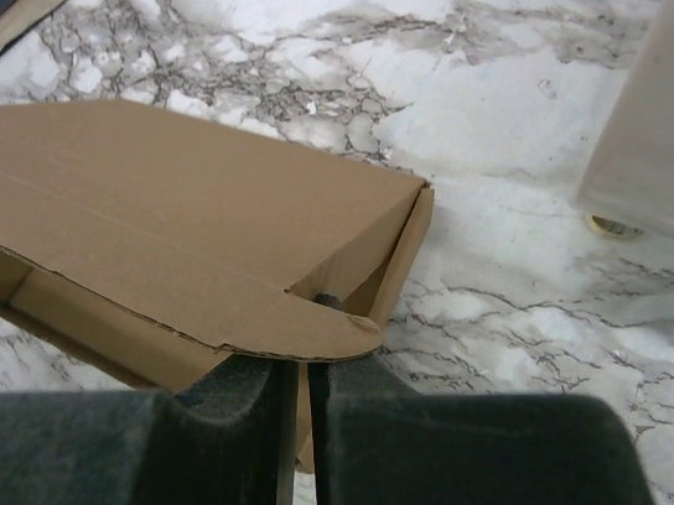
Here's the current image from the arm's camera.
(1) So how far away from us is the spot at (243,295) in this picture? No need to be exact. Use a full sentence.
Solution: The distance from the camera to the spot at (243,295) is 12 cm.
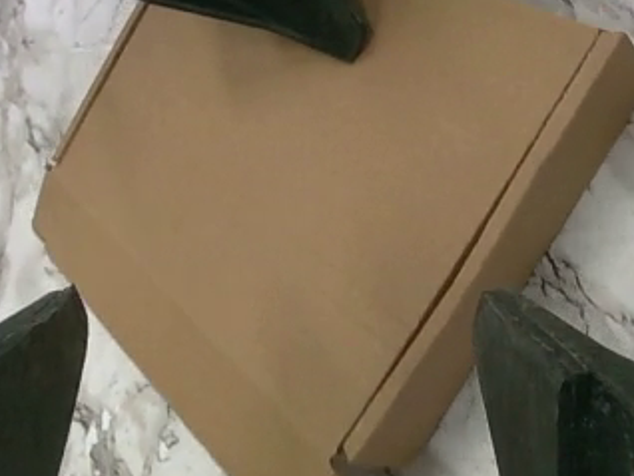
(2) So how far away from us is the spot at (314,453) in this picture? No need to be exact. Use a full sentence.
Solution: The distance from the camera to the spot at (314,453) is 22 cm.
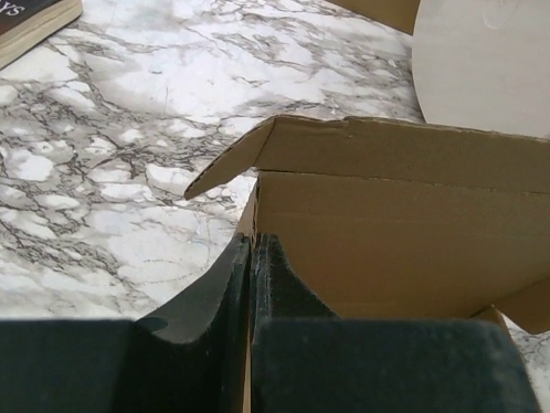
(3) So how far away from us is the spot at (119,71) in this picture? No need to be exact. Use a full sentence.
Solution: The distance from the camera to the spot at (119,71) is 35 cm.
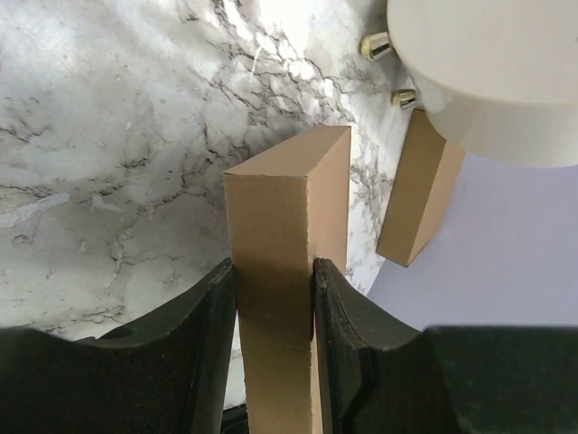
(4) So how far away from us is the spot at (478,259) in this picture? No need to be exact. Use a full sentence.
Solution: The distance from the camera to the spot at (478,259) is 70 cm.
